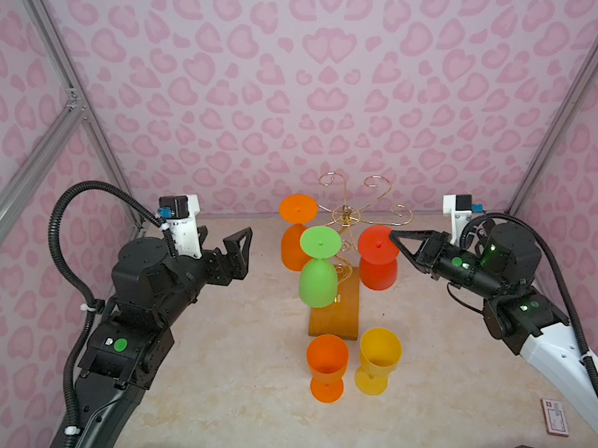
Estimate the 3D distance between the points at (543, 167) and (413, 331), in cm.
59.8
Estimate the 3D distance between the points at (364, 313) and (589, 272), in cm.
55.3
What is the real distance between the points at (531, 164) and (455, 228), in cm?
66.0
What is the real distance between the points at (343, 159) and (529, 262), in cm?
67.6
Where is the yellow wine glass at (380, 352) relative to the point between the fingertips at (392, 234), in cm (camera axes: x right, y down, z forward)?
0.3, 24.5, 13.1
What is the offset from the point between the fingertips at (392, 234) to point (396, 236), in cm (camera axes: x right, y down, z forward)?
0.6, 0.4, -0.8
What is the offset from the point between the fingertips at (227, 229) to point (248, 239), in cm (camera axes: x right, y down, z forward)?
3.9, 1.7, -3.0
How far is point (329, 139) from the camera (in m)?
1.069
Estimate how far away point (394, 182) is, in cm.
117.8
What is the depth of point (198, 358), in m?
0.933
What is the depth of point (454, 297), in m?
0.635
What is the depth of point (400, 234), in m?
0.692
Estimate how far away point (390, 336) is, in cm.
79.2
